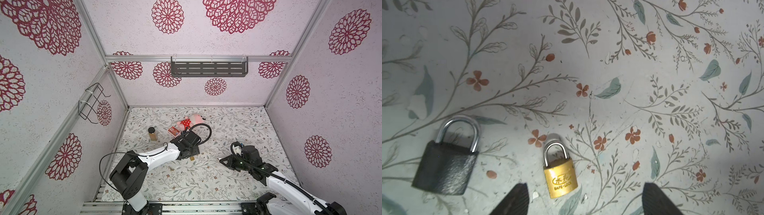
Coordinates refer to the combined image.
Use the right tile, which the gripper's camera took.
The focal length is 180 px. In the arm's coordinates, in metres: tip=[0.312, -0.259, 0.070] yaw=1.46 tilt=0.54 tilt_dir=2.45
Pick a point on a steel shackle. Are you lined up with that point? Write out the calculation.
Steel shackle: at (556, 143)
Going straight down, the gripper lands at: (559, 150)
Gap right in the image ≈ -0.003 m
Gap up in the image ≈ 0.007 m
Image right, in the arm's axes = (cos(yaw), sin(yaw)) = (cos(1.46), sin(1.46)) = (0.111, 0.994)
Image up, in the arm's axes = (-sin(yaw), cos(yaw)) = (-0.994, 0.111)
Move = gap right × image right + gap up × image up = -0.003 × (0.111, 0.994) + 0.007 × (-0.994, 0.111) = (-0.007, -0.002) m
Goal = tip + move = (0.312, -0.259) + (-0.007, -0.002) = (0.305, -0.261) m
Distance to move = √((-0.007)² + (-0.002)²) = 0.007 m
Lined up (within 0.02 m)? 0.007 < 0.02, so yes
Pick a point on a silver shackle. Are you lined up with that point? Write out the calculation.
Silver shackle: at (476, 134)
Going straight down, the gripper lands at: (559, 150)
Gap right in the image ≈ -0.063 m
Gap up in the image ≈ 0.021 m
Image right, in the arm's axes = (cos(yaw), sin(yaw)) = (cos(1.46), sin(1.46)) = (0.111, 0.994)
Image up, in the arm's axes = (-sin(yaw), cos(yaw)) = (-0.994, 0.111)
Move = gap right × image right + gap up × image up = -0.063 × (0.111, 0.994) + 0.021 × (-0.994, 0.111) = (-0.028, -0.060) m
Goal = tip + move = (0.312, -0.259) + (-0.028, -0.060) = (0.284, -0.319) m
Distance to move = √((-0.028)² + (-0.060)²) = 0.066 m
Lined up (within 0.02 m)? 0.066 ≥ 0.02, so no
